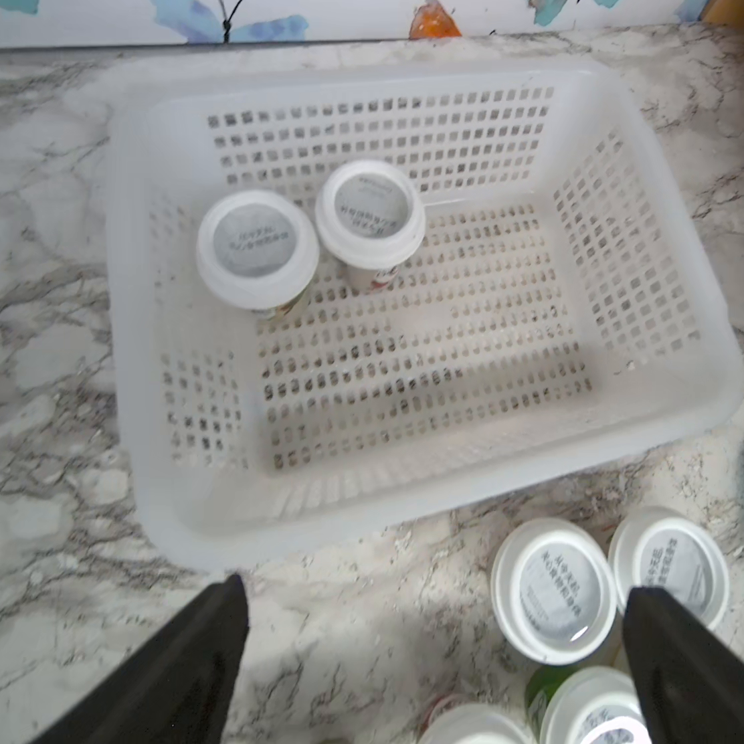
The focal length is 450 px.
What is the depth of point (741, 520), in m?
0.366
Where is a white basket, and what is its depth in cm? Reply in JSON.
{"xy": [647, 269], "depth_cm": 30.9}
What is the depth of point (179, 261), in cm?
27.9
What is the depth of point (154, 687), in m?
0.067
